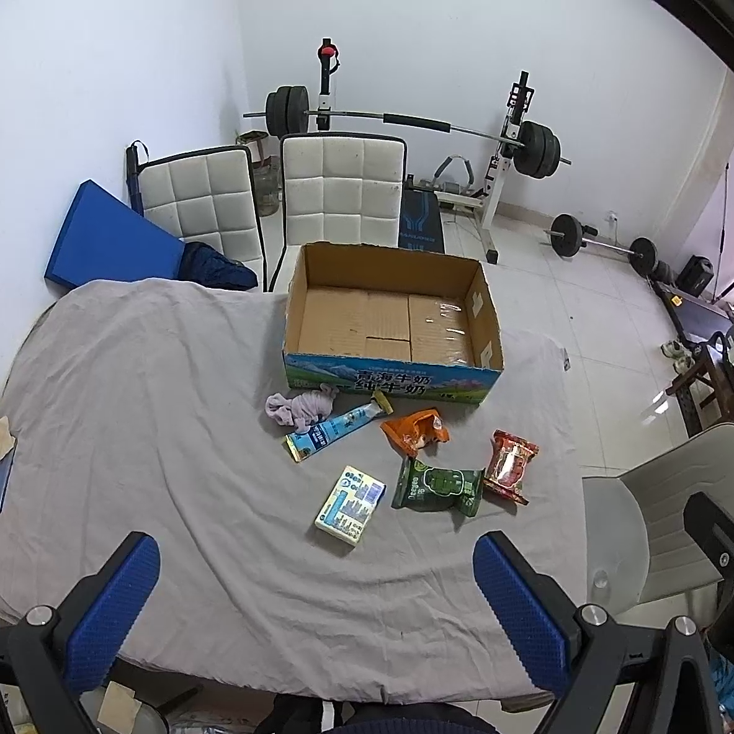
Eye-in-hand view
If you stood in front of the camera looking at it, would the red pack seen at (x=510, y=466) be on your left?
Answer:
yes
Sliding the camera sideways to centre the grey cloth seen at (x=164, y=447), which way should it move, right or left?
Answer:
left
